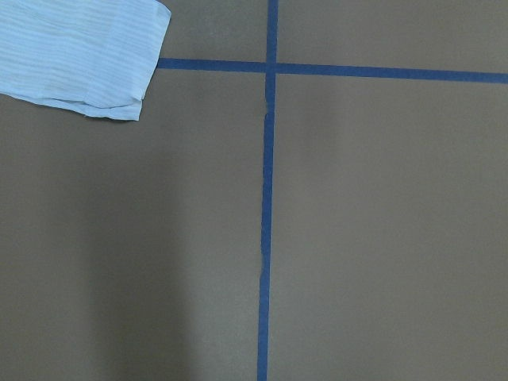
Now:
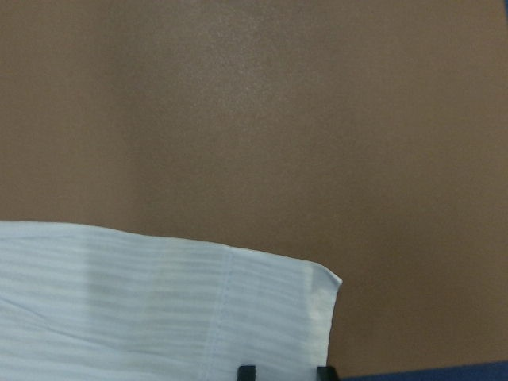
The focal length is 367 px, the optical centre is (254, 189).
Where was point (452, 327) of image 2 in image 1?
[219, 41]
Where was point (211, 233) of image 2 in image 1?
out of view
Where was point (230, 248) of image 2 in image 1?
out of view
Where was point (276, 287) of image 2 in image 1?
[141, 12]
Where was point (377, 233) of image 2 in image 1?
out of view
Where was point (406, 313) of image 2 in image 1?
[199, 32]
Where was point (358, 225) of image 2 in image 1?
out of view
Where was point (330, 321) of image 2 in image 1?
[164, 30]
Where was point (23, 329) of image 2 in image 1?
[27, 17]
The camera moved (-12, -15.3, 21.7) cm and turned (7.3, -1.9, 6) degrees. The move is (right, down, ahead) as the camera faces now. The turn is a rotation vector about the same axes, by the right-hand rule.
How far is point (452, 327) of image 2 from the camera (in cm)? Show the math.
Same point in image 1: (219, 41)
Lens distortion: small
Without the rotation = (219, 41) rotated by (-7.3, 1.9, -6) degrees = (220, 97)
Disparity in x = 220 - 452 = -232 px
Pixels from centre = 220 - 254 = -34 px
Depth = (focal length · move right - pixels from centre · move ahead) / disparity = (367 · (-12) - (-34) · 21.7) / (-232) = (-4404 - (-737.8)) / (-232) = -3666.2 / (-232) = 15.8 cm
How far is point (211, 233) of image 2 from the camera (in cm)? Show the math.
Same point in image 1: out of view, so can't triangulate
Estimated depth ≈ 16.0 cm
